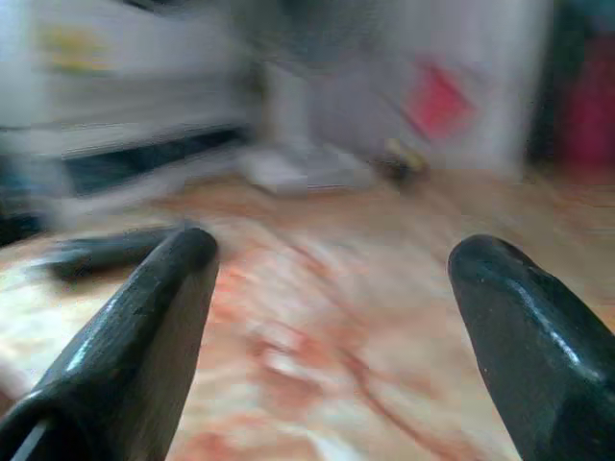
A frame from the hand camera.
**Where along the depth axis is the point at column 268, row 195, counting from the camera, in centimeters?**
80.5 centimeters.

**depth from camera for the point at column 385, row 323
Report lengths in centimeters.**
Approximately 39.5 centimeters.

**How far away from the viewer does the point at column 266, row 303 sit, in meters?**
0.440 meters or so.

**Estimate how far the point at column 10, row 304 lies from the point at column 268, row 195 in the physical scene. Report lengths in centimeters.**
About 46.6 centimeters apart.

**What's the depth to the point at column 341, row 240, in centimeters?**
Maybe 57.6 centimeters.

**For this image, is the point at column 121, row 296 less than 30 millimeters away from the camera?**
No.

